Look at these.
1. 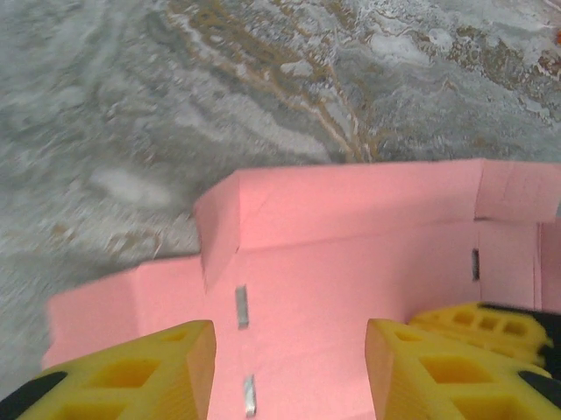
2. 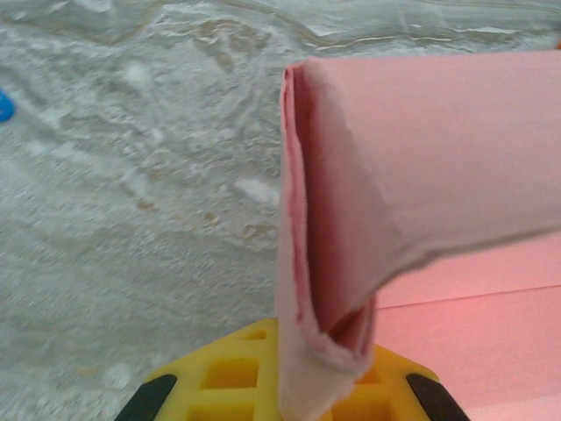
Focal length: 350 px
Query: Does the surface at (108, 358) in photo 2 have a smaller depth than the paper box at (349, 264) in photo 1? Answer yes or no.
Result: yes
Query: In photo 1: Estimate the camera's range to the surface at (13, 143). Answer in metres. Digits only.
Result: 0.136
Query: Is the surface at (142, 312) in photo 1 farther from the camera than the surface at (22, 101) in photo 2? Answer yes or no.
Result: no
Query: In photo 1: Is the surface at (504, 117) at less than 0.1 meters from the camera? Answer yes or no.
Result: no
